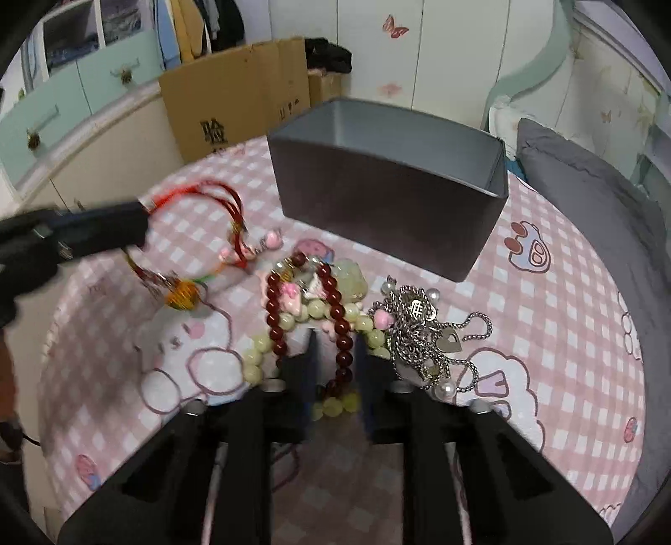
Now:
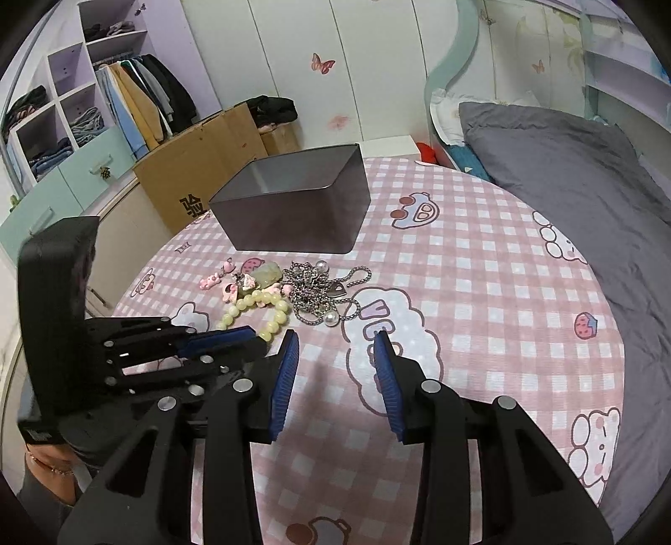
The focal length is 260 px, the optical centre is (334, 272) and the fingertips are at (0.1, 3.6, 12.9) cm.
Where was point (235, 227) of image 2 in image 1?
[294, 182]
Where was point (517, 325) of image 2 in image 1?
[596, 422]
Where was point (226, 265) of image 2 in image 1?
[271, 237]
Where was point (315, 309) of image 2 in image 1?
[423, 367]
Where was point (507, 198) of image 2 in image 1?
[600, 265]
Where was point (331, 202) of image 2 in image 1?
[487, 215]
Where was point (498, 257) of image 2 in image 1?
[595, 340]
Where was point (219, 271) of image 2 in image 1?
[255, 244]
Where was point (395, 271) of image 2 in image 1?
[515, 332]
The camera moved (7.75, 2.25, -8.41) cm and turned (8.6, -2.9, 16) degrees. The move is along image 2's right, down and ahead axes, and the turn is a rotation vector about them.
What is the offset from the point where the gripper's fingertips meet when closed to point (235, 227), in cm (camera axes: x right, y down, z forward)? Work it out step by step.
In image 1: (294, 182)
Lens distortion: too large to triangulate
Depth by eye ≈ 24.9 cm
Right of the camera ≈ -10.2 cm
Down from the camera ≈ -4.7 cm
Offset = (right, down, depth) − fingertips = (-10.2, -4.7, 24.9) − (0.1, 3.6, 12.9) = (-10.3, -8.3, 12.0) cm
Between the fingers? no
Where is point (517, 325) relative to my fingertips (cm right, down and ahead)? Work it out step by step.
In image 1: (596, 422)
Lens distortion: too large to triangulate
Depth by eye ≈ 14.0 cm
Right of the camera ≈ 12.3 cm
Down from the camera ≈ 3.5 cm
Offset = (right, down, depth) − fingertips = (12.3, 3.5, 14.0) − (0.1, 3.6, 12.9) = (12.2, -0.1, 1.1) cm
Between the fingers? no
